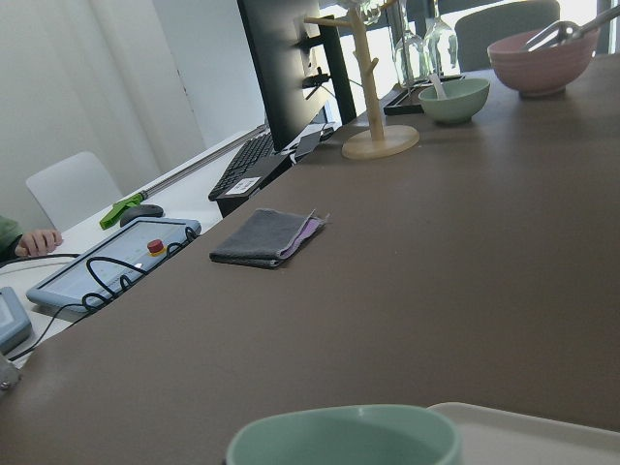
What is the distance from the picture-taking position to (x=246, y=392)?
391 mm

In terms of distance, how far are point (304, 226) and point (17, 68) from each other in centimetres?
211.2

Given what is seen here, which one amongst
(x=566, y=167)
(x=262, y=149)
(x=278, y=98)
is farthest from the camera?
(x=262, y=149)

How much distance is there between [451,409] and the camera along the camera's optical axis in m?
0.312

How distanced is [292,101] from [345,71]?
0.179 m

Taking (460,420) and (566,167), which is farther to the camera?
(566,167)

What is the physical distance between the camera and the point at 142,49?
7.097 ft

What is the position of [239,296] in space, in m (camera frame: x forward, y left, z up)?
(0.528, 0.083, -0.072)

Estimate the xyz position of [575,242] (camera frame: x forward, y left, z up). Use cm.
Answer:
(45.9, -27.1, -0.8)

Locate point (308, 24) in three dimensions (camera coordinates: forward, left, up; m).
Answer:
(1.056, 0.005, 0.494)

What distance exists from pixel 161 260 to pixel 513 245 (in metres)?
0.587

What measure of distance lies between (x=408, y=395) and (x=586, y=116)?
0.639 metres

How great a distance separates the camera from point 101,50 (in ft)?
7.300

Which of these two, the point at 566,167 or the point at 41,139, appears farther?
the point at 41,139

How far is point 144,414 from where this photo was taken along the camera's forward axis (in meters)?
0.398

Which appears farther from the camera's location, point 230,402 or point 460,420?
point 230,402

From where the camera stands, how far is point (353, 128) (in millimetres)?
1019

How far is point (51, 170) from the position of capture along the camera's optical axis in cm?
191.0

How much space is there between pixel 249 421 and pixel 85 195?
1.923 metres

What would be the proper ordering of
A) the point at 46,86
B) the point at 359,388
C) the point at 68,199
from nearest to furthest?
the point at 359,388
the point at 68,199
the point at 46,86

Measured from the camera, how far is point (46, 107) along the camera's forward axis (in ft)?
7.127

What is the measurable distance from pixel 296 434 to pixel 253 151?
1.178m

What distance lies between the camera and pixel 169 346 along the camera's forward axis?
47.7 cm
